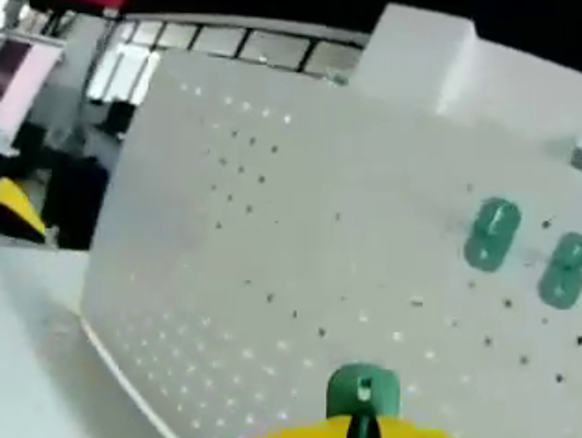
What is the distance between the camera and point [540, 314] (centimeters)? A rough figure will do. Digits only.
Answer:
19
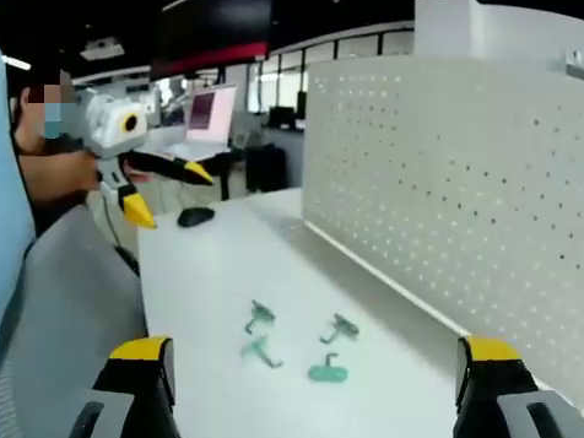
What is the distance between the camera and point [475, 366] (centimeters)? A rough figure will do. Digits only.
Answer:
7
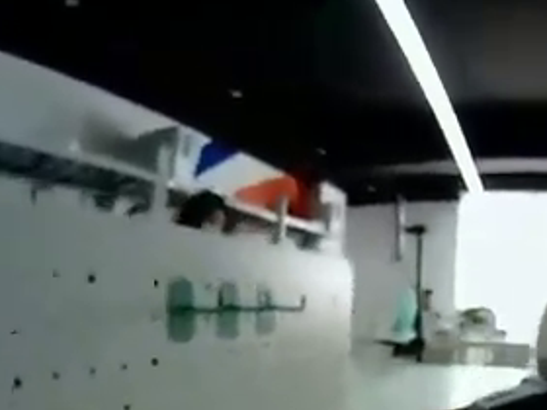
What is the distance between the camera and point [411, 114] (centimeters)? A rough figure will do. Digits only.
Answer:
389
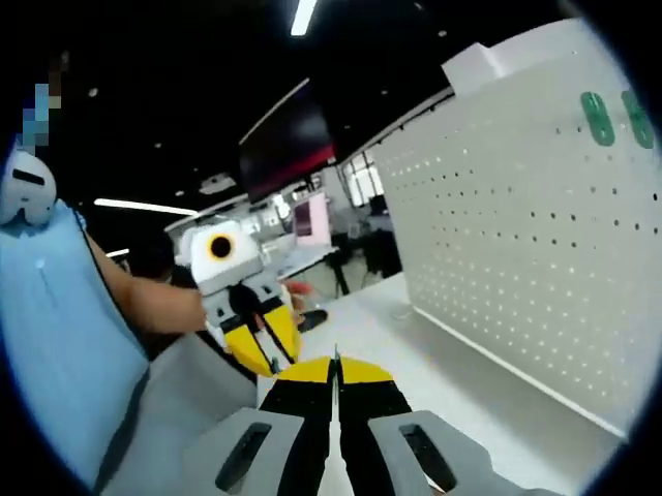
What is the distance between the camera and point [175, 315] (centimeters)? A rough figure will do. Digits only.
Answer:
27
